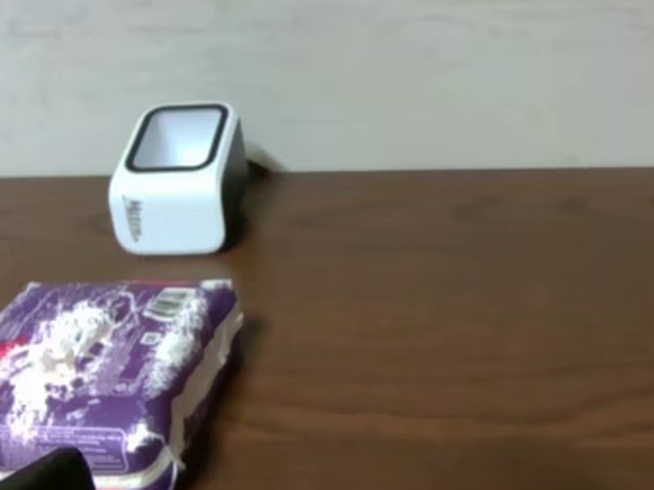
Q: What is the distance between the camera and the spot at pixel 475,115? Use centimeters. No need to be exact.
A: Its depth is about 58 cm.
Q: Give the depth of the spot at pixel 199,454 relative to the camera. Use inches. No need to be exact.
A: The spot at pixel 199,454 sits about 13 in away.
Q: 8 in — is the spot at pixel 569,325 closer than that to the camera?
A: no
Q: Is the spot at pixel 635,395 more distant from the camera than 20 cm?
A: yes
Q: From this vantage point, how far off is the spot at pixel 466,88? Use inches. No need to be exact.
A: Roughly 22 in.
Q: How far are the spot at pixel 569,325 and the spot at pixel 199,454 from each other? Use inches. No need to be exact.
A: My estimate is 9 in.
